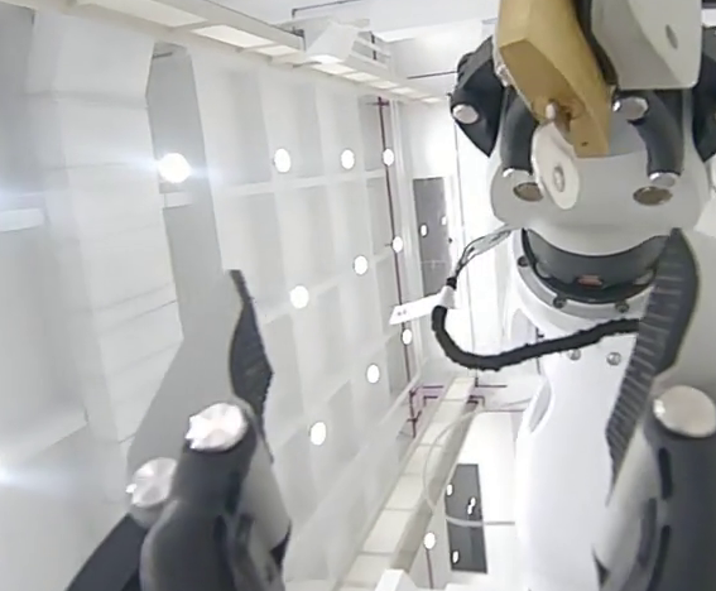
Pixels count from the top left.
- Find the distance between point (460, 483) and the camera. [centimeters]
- 744.5 cm
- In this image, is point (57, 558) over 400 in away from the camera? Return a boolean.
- false
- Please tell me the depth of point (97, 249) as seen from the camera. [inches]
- 157.8 in
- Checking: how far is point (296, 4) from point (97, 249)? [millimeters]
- 3062 mm
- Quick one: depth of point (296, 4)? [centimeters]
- 553.5 cm
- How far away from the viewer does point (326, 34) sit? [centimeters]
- 557.2 cm
